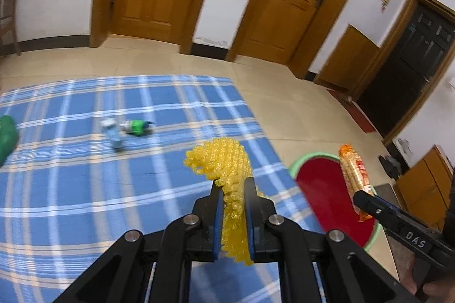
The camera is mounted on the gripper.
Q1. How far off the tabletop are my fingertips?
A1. The fingertips are 4.1 in off the tabletop.

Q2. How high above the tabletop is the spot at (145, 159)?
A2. Measured up from the tabletop, the spot at (145, 159) is at 0.0 in.

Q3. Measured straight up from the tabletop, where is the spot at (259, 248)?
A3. Measured up from the tabletop, the spot at (259, 248) is at 5.7 in.

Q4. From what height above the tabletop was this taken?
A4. The lens's height over the tabletop is 8.5 in.

